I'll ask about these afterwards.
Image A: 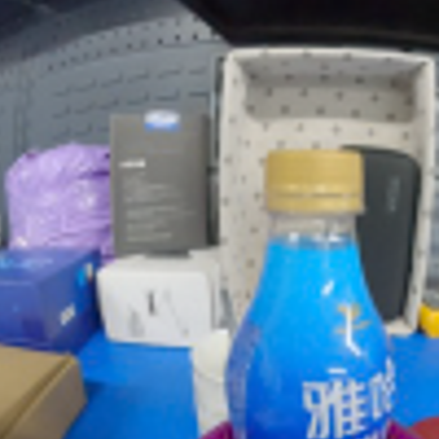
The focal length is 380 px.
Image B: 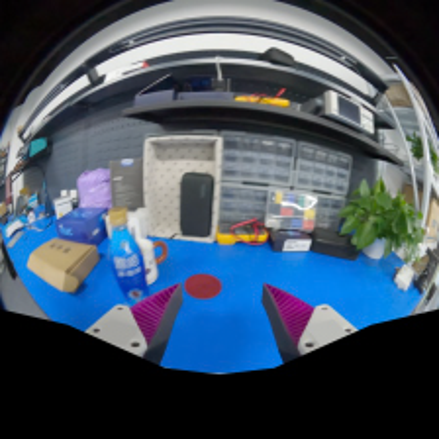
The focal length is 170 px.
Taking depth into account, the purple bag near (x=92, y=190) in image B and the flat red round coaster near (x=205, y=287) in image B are 0.589 m apart.
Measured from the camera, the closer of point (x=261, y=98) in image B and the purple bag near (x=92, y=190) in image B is point (x=261, y=98) in image B.
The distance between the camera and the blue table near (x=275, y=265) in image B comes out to 0.481 m.
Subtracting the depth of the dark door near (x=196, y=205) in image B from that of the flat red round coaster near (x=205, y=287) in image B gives -0.160 m.
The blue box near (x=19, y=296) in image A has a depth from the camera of 0.361 m.
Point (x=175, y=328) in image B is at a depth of 0.264 m.
